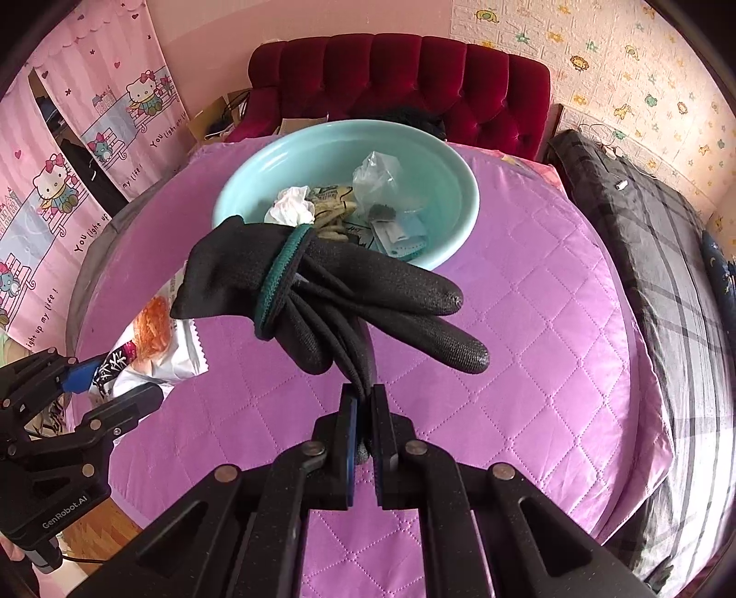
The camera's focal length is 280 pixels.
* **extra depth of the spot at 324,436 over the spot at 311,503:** 2.5 cm
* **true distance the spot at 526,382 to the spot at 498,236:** 18.7 cm
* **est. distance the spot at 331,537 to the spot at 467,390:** 19.1 cm
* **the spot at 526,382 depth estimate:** 24.4 cm
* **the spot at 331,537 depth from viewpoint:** 20.4 cm
